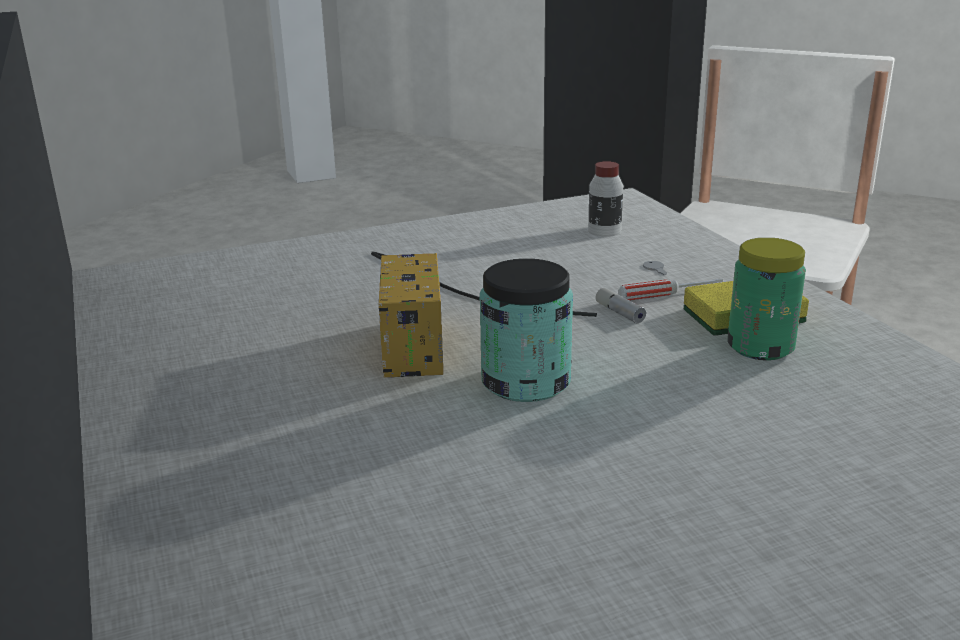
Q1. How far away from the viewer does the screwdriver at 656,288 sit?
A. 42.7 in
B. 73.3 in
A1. A

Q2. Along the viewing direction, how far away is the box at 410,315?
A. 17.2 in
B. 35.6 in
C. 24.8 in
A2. B

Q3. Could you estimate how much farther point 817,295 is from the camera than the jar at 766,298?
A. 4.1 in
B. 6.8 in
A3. B

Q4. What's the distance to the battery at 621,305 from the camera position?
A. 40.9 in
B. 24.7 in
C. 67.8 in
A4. A

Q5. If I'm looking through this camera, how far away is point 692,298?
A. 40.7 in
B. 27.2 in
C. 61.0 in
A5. A

